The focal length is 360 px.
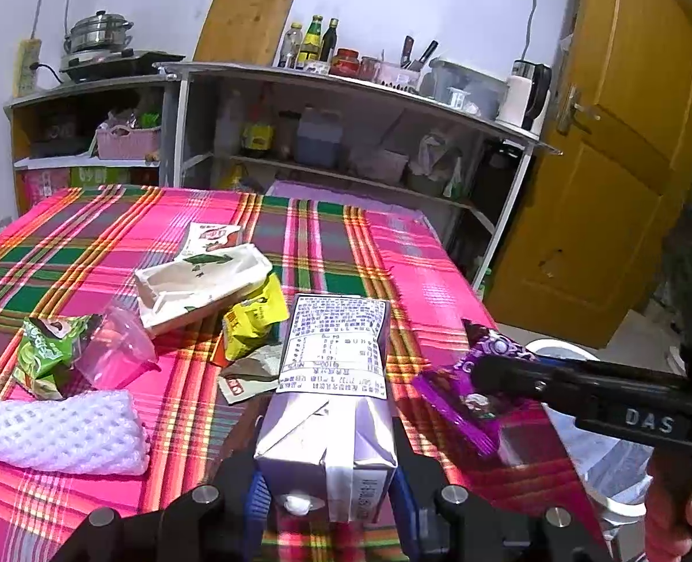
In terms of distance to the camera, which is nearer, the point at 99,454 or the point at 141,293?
the point at 99,454

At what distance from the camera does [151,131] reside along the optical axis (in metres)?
0.853

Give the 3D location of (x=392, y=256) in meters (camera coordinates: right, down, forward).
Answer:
(0.055, -0.029, 0.411)

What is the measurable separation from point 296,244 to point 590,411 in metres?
0.327

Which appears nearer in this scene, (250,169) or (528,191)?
(528,191)

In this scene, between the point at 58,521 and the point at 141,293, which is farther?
the point at 141,293

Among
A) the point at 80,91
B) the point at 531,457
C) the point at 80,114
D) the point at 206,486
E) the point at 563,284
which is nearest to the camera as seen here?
the point at 206,486

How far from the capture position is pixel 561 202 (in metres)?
1.110

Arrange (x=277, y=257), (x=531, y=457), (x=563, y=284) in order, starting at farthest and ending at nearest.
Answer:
(x=563, y=284) → (x=277, y=257) → (x=531, y=457)

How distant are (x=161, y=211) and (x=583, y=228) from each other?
138.1 centimetres

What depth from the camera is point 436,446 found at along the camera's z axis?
192 mm

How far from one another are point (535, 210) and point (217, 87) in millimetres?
1221

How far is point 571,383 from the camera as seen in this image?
128 millimetres

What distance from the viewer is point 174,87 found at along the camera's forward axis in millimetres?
813

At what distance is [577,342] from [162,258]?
67.64 inches

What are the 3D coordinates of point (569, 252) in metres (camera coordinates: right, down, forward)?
(0.883, -0.146, 1.203)

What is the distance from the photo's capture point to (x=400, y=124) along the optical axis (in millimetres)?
1317

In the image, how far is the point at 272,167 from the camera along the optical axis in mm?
1281

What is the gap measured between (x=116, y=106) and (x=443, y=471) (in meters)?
1.325

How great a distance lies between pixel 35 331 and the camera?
14.4cm

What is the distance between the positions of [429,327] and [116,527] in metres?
0.279

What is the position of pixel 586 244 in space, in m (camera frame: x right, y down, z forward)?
(0.961, -0.183, 1.183)

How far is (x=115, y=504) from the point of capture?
11.5cm
